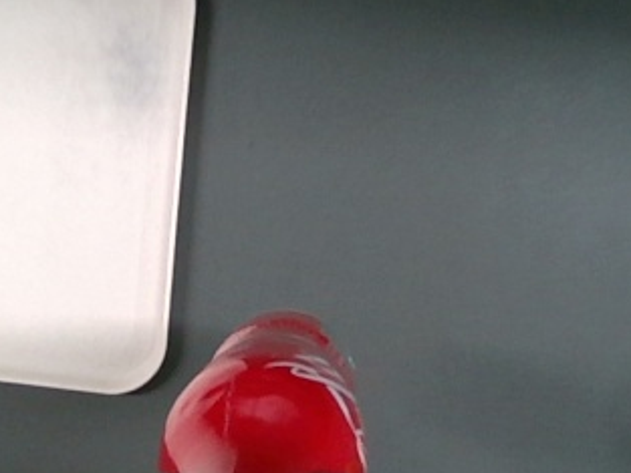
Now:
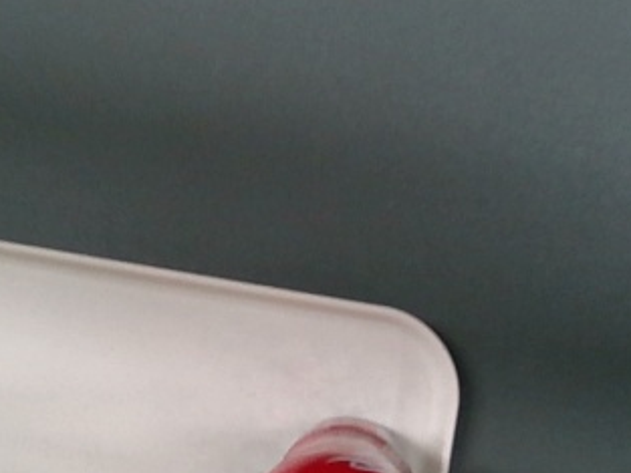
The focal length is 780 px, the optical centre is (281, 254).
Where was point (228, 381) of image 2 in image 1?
[43, 11]
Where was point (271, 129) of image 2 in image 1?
out of view
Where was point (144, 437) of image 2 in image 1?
out of view
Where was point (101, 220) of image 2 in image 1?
out of view
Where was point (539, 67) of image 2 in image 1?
out of view
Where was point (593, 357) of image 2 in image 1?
out of view
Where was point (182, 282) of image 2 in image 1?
out of view
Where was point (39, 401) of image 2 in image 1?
out of view
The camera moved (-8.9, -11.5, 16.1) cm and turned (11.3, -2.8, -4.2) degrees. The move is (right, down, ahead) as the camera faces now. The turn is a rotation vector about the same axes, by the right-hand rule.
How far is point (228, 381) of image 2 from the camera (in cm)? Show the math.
In image 1: (43, 11)
Lens distortion: small
With the camera's turn undone = (43, 11) rotated by (-11.3, 2.8, 4.2) degrees = (105, 160)
Parallax in y = 160 − 381 = -221 px
Pixels from centre = 160 − 254 = -94 px
Depth = (focal length × move down − pixels from centre × move ahead) ÷ parallax = (780 × (-11.5) − (-94) × 16.1) ÷ (-221) = (-8970 − (-1513.4)) ÷ (-221) = -7456.6 ÷ (-221) = 33.7 cm
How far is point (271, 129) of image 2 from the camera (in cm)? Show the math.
In image 1: out of view, so can't triangulate
Depth by eye ≈ 34.1 cm
